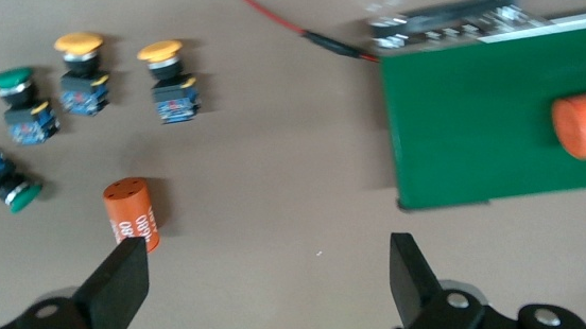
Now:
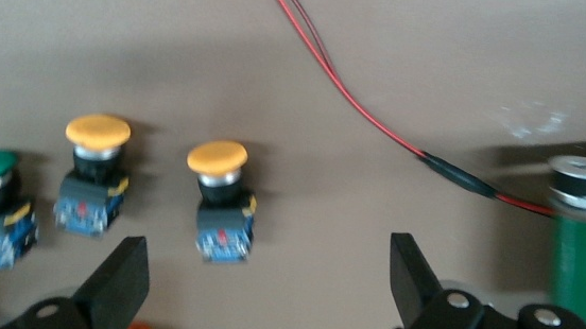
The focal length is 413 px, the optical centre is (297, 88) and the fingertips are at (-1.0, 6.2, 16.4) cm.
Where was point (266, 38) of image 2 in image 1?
out of view
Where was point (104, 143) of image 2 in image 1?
[82, 49]
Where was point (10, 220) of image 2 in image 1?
[35, 110]
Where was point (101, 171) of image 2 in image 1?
[84, 69]
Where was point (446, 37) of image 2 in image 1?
out of view
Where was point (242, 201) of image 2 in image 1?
[182, 78]
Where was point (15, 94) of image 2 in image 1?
[20, 27]
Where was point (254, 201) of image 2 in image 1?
[192, 79]
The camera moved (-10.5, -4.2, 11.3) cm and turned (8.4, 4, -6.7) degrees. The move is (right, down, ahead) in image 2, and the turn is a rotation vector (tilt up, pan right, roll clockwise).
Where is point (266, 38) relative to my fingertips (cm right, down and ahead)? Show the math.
Match in image 1: out of view, so can't triangulate
Depth by eye ≈ 27.4 cm
Right of the camera = (x − centre x) × depth / focal length = (266 − 297) × 27.4 / 413 = -2.1 cm
Down from the camera = (y − centre y) × depth / focal length = (38 − 88) × 27.4 / 413 = -3.3 cm
Offset = (right, down, depth) − fingertips = (-2.1, -3.3, 27.4) − (-1.0, 6.2, 16.4) = (-1.1, -9.5, 11.0) cm
Would closing now pinch that exact spot? no
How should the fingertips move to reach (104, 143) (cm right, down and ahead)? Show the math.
Match in image 1: (82, 49)
Lens distortion: small
Without the rotation = (82, 49) rotated by (-8.4, -4, 6.7) degrees = (49, 82)
Shift in y = 82 − 143 = -61 px
Pixels from centre = 82 − 88 = -6 px
Depth = (focal length × move down − pixels from centre × move ahead) / shift = (413 × (-4.2) − (-6) × 11.3) / (-61) = (-1734.6 − (-67.8)) / (-61) = -1666.8 / (-61) = 27.3 cm
Right of the camera = (x − centre x) × depth / focal length = (104 − 297) × 27.3 / 413 = -12.8 cm
Down from the camera = (y − centre y) × depth / focal length = (143 − 88) × 27.3 / 413 = 3.6 cm
Offset = (right, down, depth) − fingertips = (-12.8, 3.6, 27.3) − (-1.0, 6.2, 16.4) = (-11.8, -2.6, 10.9) cm
Would closing now pinch that exact spot? no
